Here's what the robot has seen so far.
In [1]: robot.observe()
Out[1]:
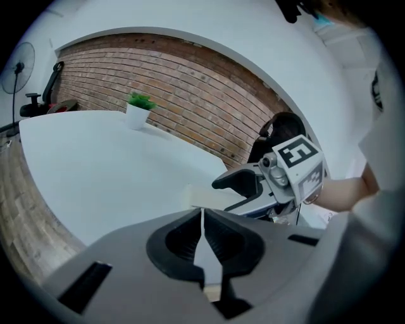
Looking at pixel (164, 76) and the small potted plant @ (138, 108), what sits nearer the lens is the small potted plant @ (138, 108).
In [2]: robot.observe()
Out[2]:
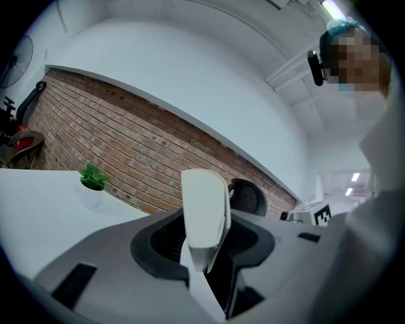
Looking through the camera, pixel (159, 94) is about 55.9 cm away.
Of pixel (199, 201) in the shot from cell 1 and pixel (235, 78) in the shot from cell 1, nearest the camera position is pixel (199, 201) in the shot from cell 1.
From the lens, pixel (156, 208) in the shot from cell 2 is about 62.3 cm away.
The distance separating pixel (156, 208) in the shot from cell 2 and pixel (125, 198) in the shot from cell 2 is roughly 24.2 cm.
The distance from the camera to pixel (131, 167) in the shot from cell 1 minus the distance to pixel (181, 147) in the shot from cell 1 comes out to -27.8 cm.
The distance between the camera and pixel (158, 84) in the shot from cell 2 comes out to 55.8 cm.
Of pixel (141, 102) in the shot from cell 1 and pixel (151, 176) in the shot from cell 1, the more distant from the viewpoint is pixel (141, 102) in the shot from cell 1.
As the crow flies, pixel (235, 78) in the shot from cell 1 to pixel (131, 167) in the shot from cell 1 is 84.7 cm.
